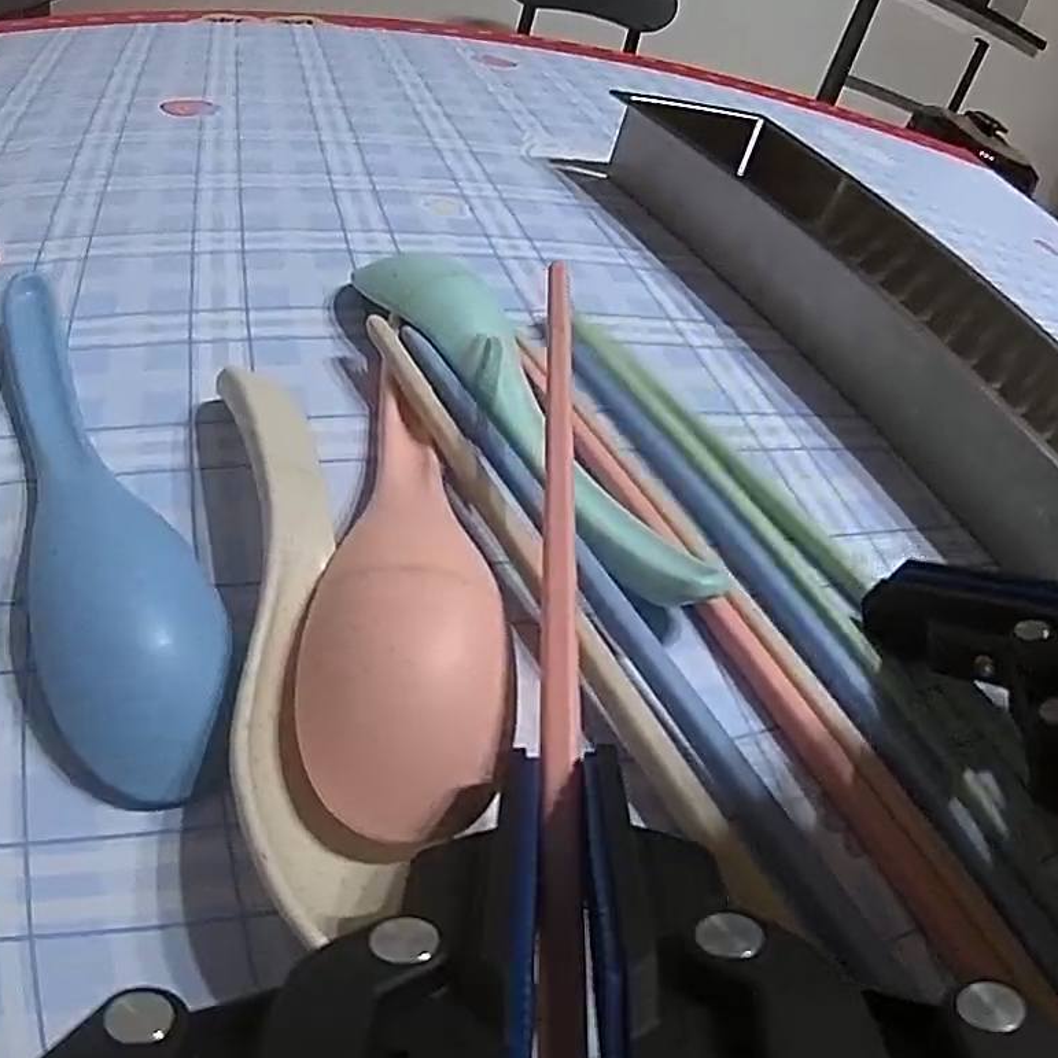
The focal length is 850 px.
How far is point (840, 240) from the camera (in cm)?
35.4
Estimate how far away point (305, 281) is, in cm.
23.8
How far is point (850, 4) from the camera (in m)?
1.288
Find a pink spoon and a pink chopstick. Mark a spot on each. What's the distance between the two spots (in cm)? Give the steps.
Pink spoon: pixel (404, 657), depth ≈ 13.4 cm
Pink chopstick: pixel (564, 1054), depth ≈ 8.3 cm
Gap in the image plane ≈ 4.7 cm
Depth gap = 13.4 - 8.3 = 5.1 cm
Total distance = √(gap in the image plane² + depth gap²) = √(4.7² + 5.1²) = 6.9 cm
